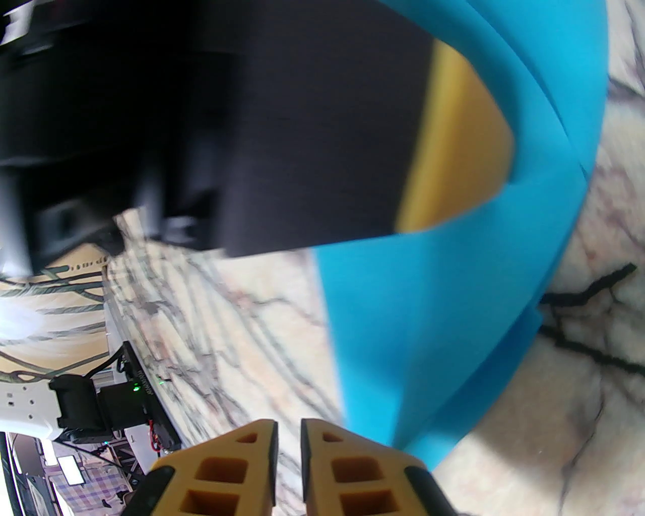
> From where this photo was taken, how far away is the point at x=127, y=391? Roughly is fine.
Around 15 in.
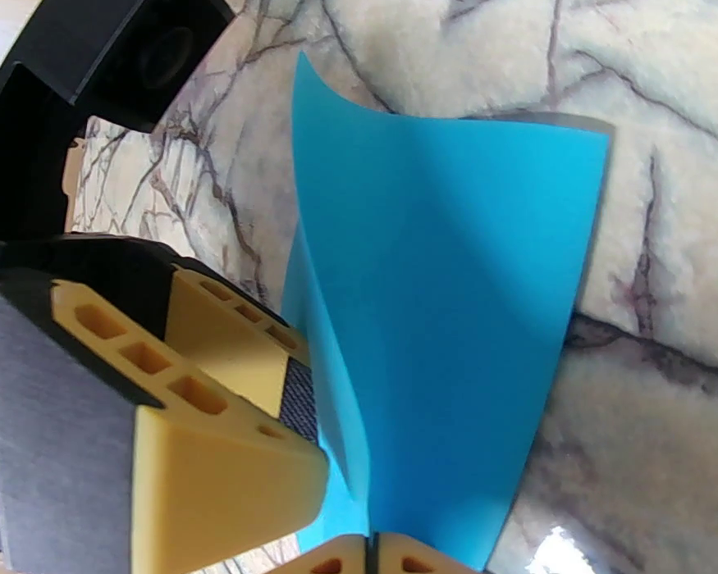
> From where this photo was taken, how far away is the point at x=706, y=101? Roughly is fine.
Around 3 in.
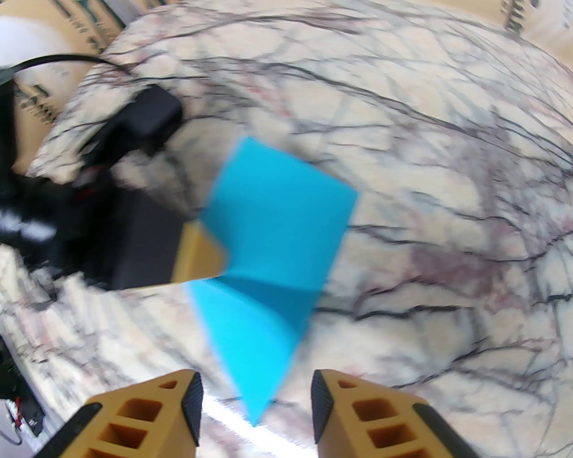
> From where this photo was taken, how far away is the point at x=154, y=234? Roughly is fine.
Around 6 in.
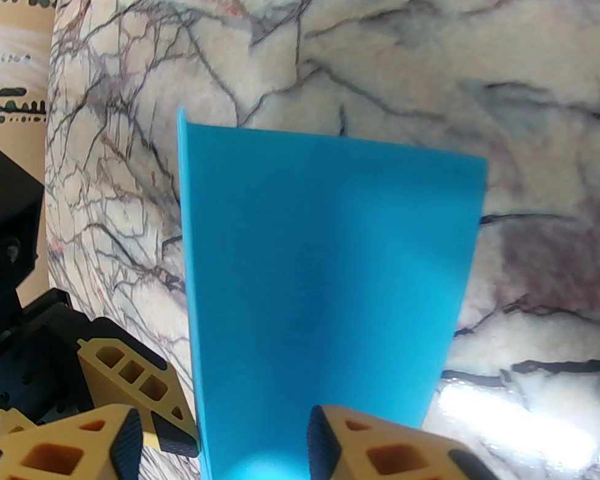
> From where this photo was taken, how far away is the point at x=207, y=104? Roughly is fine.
Around 8 in.
